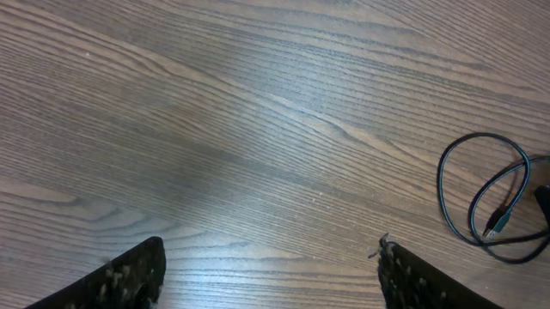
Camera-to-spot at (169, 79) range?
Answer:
about 27.2 centimetres
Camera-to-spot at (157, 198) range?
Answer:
about 29.2 centimetres
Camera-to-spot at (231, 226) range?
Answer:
about 31.1 centimetres
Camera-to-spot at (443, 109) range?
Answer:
about 32.4 centimetres
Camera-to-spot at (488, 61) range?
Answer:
about 32.1 centimetres
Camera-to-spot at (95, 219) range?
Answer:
about 28.6 centimetres
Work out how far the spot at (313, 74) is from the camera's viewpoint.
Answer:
about 29.3 centimetres
